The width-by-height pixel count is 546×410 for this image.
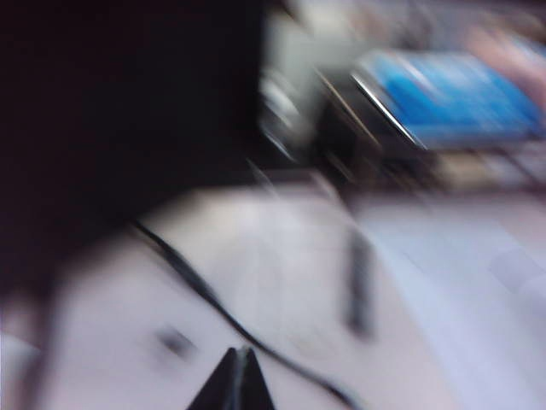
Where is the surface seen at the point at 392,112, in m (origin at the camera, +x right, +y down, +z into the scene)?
(0.141, -0.117, 0.485)

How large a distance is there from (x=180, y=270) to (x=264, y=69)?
0.240m

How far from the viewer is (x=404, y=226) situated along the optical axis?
1.728 feet

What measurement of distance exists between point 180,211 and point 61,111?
0.753ft

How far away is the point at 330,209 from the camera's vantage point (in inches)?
21.06

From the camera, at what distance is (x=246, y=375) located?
85mm

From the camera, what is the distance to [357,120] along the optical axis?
1.616 feet

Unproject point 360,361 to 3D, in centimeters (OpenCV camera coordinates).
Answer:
(7.5, 14.6, 36.4)

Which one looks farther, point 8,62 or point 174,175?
point 174,175

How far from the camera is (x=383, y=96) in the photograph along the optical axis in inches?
19.65

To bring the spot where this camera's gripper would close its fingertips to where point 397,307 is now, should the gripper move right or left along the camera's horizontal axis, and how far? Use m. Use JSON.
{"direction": "right", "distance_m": 0.136}

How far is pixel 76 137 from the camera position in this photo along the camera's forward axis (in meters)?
0.296

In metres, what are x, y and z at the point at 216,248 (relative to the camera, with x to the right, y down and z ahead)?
(-0.075, 0.049, 0.452)

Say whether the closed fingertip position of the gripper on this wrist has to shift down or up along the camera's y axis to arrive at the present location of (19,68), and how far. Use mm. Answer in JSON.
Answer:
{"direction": "up", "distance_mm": 123}

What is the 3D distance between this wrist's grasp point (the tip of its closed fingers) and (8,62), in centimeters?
24.4

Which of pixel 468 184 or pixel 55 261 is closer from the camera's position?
pixel 55 261

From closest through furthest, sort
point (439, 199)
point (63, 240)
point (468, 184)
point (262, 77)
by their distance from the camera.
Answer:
1. point (63, 240)
2. point (262, 77)
3. point (439, 199)
4. point (468, 184)

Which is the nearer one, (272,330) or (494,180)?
(272,330)

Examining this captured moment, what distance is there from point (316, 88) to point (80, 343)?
1.460 feet

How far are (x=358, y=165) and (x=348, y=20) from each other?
26.7 centimetres

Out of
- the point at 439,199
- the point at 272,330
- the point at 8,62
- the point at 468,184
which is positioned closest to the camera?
the point at 8,62

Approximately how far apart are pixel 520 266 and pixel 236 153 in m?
0.388

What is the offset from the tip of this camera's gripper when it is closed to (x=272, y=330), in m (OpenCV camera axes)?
(0.002, 0.083, 0.282)

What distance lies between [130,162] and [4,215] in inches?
4.17

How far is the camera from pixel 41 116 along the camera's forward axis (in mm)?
267

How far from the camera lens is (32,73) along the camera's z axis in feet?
0.817

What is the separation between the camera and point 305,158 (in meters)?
0.621
